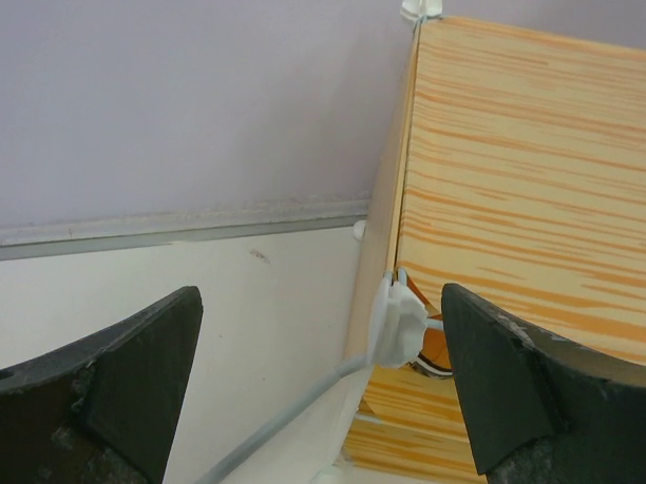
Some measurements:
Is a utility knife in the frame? no
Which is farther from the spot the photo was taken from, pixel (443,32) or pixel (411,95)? pixel (443,32)
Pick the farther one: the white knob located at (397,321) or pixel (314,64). pixel (314,64)
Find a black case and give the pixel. not in the image
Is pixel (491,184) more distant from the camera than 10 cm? yes
